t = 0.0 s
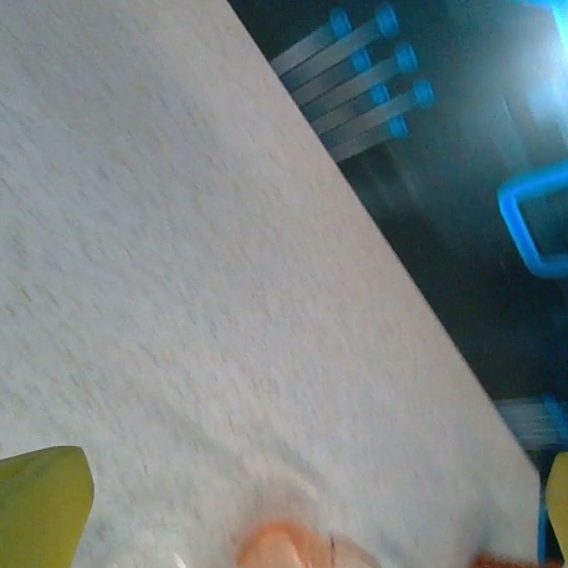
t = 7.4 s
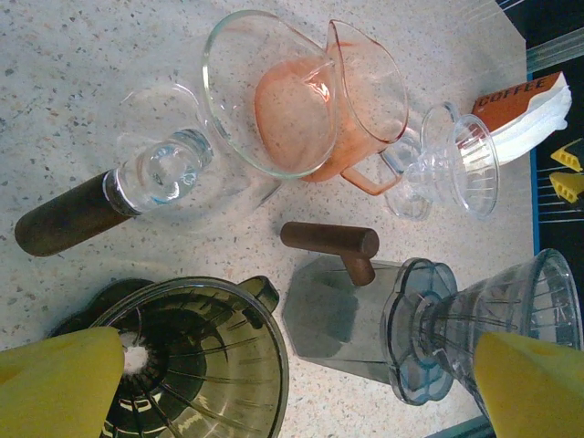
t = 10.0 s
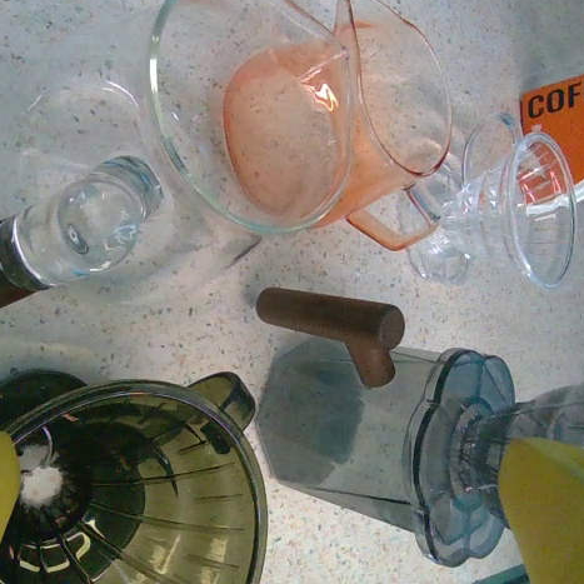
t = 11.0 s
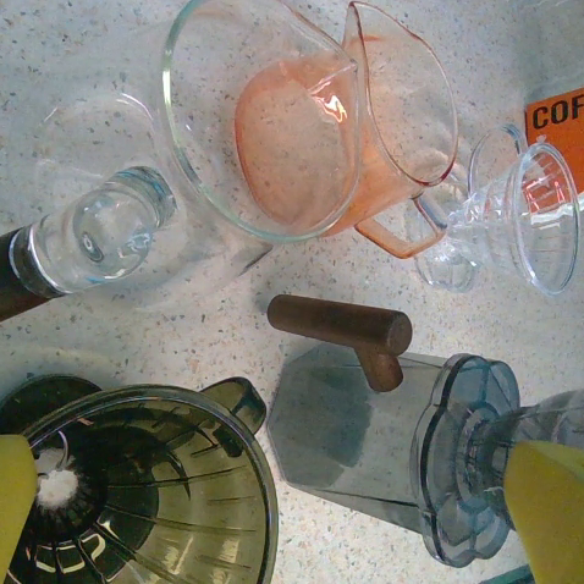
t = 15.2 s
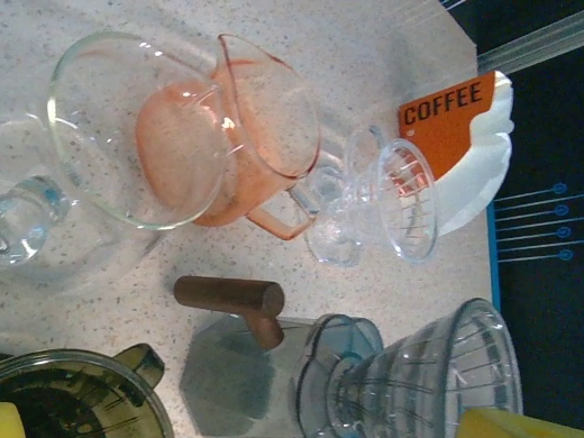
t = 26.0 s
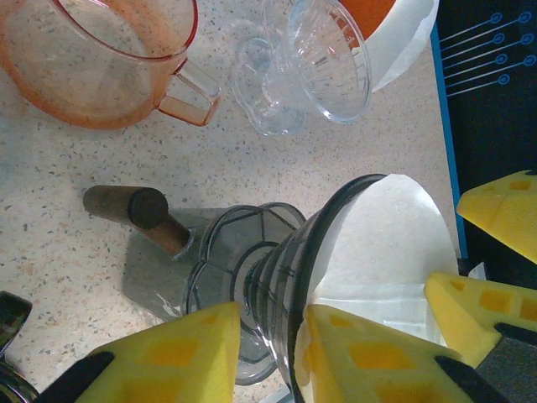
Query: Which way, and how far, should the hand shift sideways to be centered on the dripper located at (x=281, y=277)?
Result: Right: 3 millimetres
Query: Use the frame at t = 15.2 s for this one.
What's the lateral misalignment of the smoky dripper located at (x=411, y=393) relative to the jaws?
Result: Right: 71 millimetres
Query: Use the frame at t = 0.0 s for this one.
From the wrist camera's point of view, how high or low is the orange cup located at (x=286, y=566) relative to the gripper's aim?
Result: Down: 291 millimetres
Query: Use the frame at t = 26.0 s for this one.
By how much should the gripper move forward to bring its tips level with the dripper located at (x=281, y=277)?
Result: About 17 millimetres
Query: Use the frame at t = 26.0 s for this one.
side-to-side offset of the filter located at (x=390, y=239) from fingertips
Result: Right: 49 millimetres
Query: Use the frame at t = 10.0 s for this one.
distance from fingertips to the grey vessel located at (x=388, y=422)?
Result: About 133 millimetres
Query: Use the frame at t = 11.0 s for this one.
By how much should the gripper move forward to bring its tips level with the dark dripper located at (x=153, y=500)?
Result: About 63 millimetres
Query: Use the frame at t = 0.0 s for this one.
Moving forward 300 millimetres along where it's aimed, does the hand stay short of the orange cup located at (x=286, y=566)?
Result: No
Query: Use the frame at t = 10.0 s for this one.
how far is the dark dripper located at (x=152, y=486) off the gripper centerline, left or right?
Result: Left: 40 millimetres
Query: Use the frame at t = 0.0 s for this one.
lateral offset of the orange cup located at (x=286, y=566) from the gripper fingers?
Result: Left: 24 millimetres
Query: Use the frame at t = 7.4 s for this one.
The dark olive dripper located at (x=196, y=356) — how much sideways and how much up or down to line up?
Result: Left: 57 millimetres, then down: 90 millimetres
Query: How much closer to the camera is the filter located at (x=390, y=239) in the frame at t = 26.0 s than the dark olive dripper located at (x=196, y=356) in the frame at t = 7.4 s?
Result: 68 millimetres
